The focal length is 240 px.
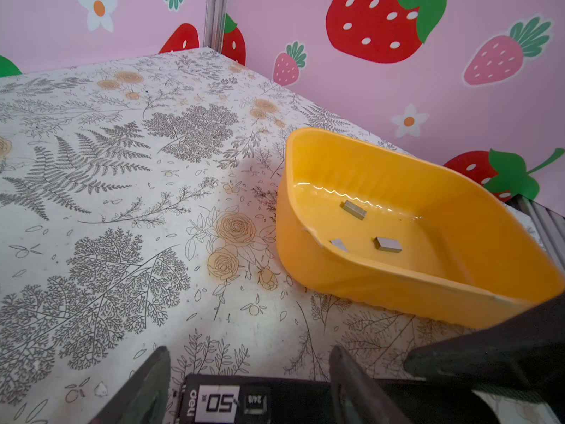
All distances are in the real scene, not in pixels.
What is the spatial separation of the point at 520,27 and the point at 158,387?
23.51 inches

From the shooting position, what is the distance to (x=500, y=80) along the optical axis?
447 millimetres

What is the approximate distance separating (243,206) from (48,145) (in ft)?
0.665

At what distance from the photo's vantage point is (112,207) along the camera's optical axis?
0.626ft

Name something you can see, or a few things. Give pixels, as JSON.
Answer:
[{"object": "stapler", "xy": [216, 402]}]

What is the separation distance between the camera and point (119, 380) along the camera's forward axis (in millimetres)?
122

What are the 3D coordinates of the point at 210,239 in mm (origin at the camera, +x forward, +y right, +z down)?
(206, -66, 24)

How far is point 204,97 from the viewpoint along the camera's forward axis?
0.377 metres

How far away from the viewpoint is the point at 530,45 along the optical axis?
0.417 metres

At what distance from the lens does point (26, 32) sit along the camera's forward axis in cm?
27.9

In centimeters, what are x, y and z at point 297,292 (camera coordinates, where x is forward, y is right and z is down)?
(20.2, 1.1, 6.5)

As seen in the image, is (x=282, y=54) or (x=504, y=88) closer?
(x=504, y=88)

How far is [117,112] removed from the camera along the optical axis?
27.8 centimetres

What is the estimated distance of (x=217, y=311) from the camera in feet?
0.549

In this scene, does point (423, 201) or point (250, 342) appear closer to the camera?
point (250, 342)

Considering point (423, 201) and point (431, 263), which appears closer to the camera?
point (431, 263)

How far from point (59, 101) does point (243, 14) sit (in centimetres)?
44.6

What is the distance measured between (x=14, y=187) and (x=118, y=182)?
0.077 m
